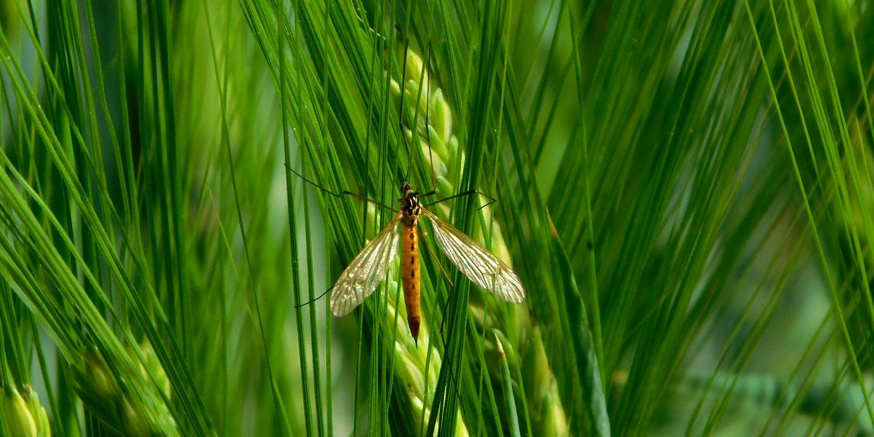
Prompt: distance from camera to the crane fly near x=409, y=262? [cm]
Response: Seen from the camera, the crane fly near x=409, y=262 lies at a depth of 19.6cm.

